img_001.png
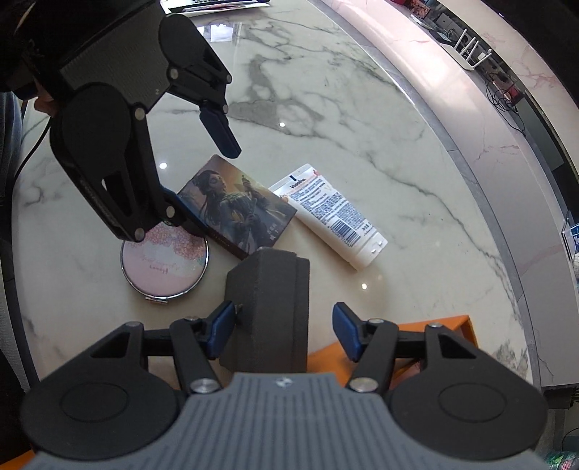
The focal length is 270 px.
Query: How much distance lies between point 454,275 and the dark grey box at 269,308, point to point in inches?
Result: 10.3 inches.
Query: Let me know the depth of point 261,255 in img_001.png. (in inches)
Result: 5.3 inches.
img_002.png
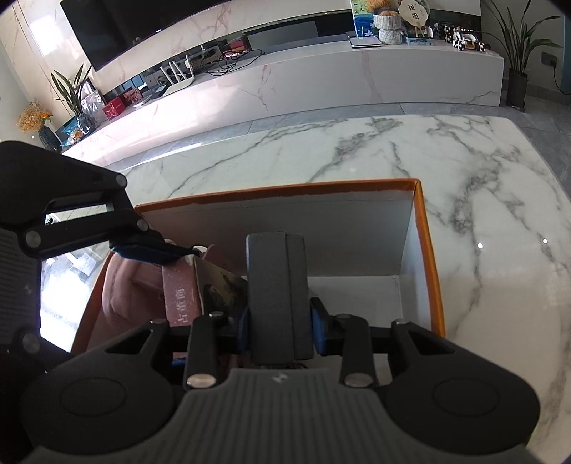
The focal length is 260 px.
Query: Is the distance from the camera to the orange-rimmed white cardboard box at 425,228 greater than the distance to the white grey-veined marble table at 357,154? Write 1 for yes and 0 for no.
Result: 0
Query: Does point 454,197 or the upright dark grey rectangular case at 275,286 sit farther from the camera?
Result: Point 454,197.
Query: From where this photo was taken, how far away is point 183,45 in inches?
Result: 47.4 inches.
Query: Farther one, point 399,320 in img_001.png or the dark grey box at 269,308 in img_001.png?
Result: Point 399,320 in img_001.png.
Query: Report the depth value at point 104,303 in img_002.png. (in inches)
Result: 5.7 inches.
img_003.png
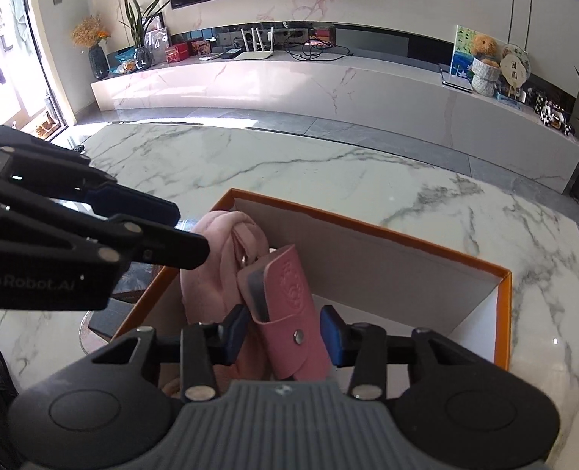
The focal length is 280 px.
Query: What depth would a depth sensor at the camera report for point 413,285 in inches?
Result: 7.6 inches.
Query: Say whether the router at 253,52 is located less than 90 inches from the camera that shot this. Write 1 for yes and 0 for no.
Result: 1
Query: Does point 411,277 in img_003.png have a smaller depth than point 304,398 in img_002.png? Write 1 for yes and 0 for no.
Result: 0
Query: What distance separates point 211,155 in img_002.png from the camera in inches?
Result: 17.5 inches.
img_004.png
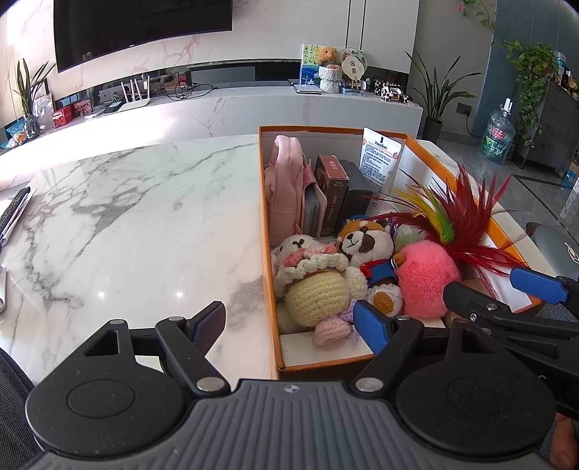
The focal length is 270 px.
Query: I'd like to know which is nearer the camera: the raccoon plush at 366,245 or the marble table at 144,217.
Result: The raccoon plush.
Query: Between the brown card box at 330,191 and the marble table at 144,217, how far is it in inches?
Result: 10.8 inches.
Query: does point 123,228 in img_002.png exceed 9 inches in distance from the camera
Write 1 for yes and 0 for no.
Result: 0
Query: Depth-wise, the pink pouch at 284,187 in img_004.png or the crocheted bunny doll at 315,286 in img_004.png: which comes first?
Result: The crocheted bunny doll.
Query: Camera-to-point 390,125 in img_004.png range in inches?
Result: 59.2 inches.
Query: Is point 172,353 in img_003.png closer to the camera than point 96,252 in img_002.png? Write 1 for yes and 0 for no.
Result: 1
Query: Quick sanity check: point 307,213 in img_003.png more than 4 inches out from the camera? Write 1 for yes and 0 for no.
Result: 1
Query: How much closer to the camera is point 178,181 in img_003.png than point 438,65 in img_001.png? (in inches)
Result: 21.3 inches.
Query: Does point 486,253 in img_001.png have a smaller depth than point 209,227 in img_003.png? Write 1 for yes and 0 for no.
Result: 0
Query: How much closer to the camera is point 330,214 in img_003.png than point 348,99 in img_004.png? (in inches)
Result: 46.8 inches.
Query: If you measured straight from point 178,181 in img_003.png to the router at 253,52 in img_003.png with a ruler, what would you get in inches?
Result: 51.8 inches.
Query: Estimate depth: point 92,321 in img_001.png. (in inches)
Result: 6.6 inches.
